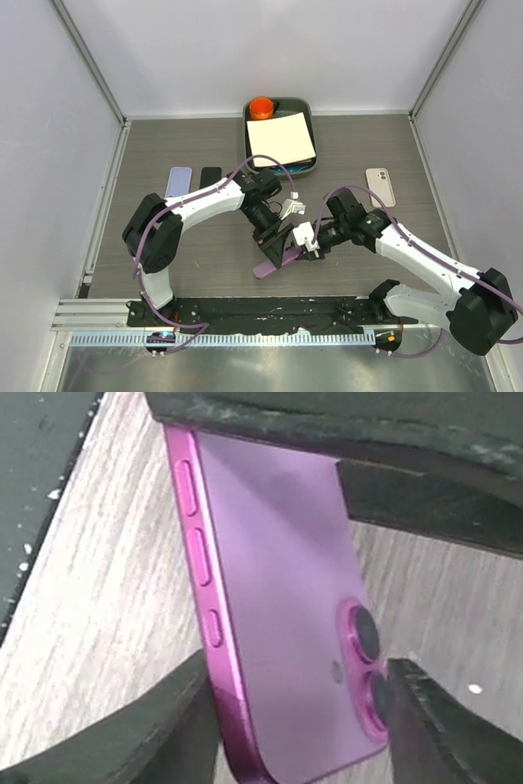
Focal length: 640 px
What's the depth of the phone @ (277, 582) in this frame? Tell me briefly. Measured from the camera, the phone @ (277, 582) is 14.1 centimeters away.
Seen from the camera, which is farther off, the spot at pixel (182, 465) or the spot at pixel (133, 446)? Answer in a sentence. Comparing the spot at pixel (133, 446) and the spot at pixel (182, 465), the more distant object is the spot at pixel (133, 446).
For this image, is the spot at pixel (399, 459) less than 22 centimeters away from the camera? yes
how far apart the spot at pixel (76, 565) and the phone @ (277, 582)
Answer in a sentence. The Euclidean distance from the spot at pixel (76, 565) to the phone @ (277, 582) measures 13.9 centimeters.
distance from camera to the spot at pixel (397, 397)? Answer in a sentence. The spot at pixel (397, 397) has a depth from the camera of 9.1 centimeters.
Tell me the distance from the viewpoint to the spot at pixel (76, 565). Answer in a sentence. Seen from the camera, the spot at pixel (76, 565) lies at a depth of 25.6 centimeters.
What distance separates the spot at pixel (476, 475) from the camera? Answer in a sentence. Relative to the camera, the spot at pixel (476, 475) sits at a depth of 8.0 centimeters.
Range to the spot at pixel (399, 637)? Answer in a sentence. From the look of it, the spot at pixel (399, 637) is 26.9 centimeters from the camera.
